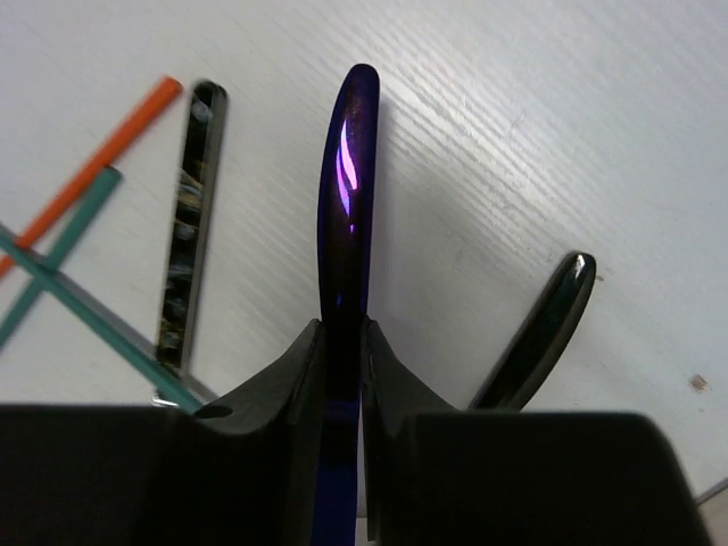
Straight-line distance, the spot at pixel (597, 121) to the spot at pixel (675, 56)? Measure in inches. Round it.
1 in

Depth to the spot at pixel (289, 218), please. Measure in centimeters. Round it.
18 cm

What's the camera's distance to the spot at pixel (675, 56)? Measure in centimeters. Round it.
15 cm

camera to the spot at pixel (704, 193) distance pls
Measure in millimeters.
153 mm

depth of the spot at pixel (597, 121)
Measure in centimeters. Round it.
15 cm

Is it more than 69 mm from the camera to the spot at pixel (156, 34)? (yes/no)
Yes

